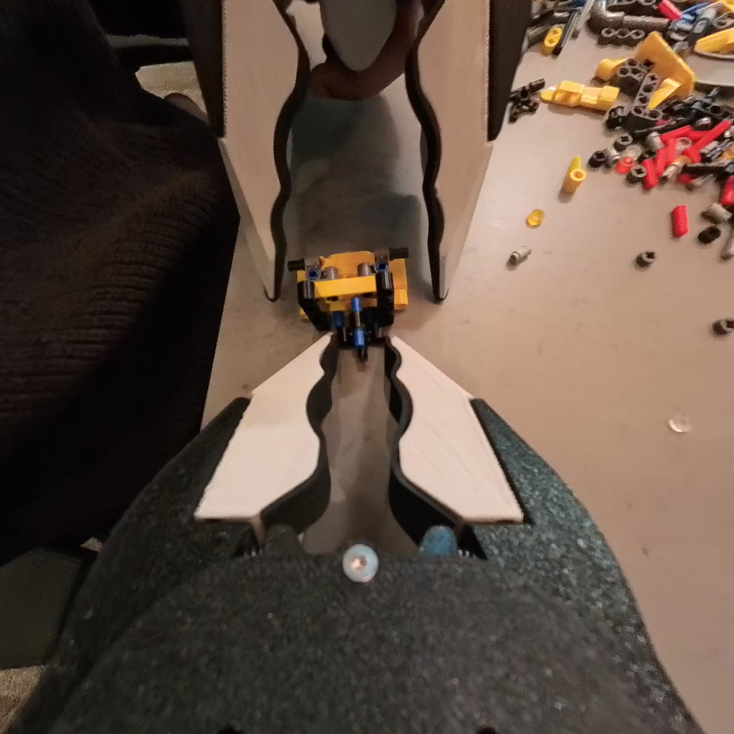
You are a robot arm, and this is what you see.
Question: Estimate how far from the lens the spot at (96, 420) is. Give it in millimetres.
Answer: 163 mm

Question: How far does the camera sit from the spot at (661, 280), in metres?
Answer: 0.153 m

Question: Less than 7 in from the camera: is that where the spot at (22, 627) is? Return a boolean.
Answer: false

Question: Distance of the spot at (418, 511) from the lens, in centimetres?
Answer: 7.2 cm

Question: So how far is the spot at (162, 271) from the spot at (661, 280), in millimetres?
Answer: 254 mm

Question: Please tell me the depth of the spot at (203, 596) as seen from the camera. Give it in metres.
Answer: 0.048 m

